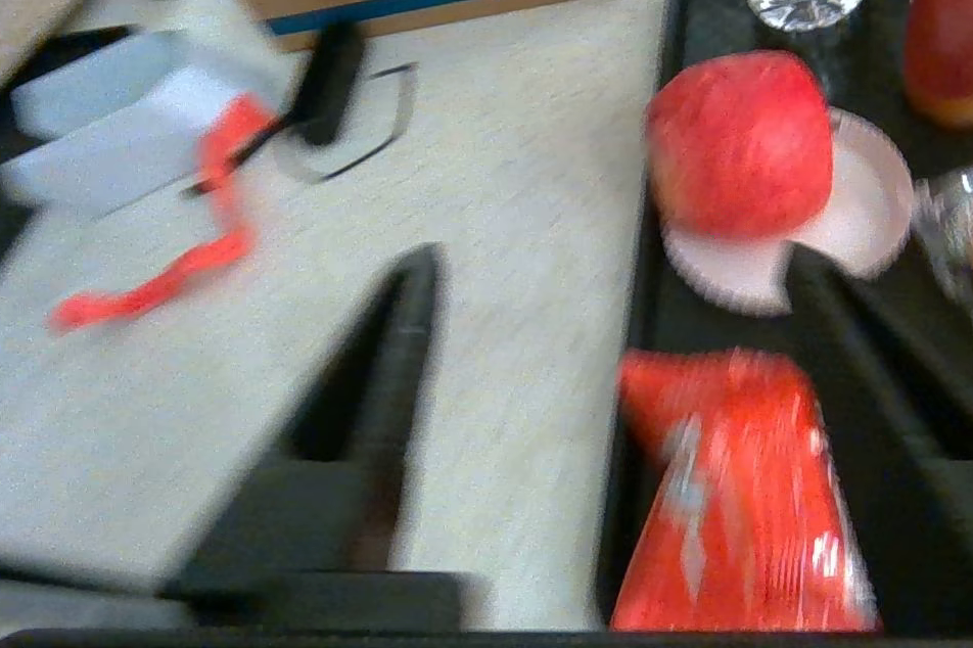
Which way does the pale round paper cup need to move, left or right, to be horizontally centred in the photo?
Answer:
Left.
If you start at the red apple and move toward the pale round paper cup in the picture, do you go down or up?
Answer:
Down.
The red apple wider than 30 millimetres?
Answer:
Yes.
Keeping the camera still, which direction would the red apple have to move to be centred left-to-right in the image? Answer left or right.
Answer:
Left.
